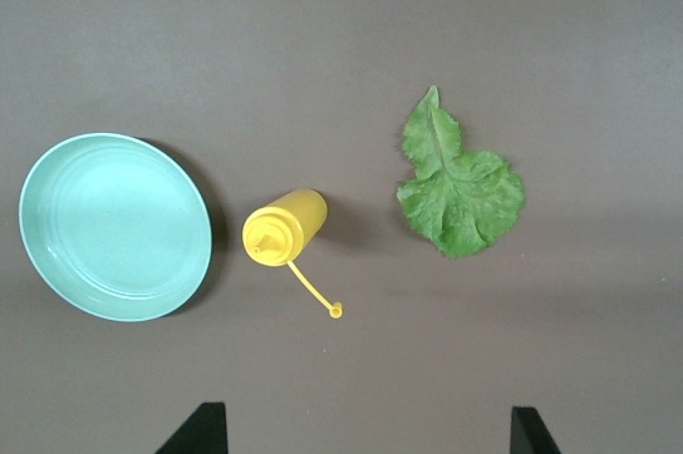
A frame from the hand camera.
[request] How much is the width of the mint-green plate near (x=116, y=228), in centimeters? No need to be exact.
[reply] About 20 cm across.
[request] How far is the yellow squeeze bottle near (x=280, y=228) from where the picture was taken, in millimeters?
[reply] Somewhere near 364 mm.
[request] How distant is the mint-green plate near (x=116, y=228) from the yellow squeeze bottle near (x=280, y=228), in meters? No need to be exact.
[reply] About 0.26 m.
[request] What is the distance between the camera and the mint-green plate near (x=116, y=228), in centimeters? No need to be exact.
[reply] 51 cm from the camera.
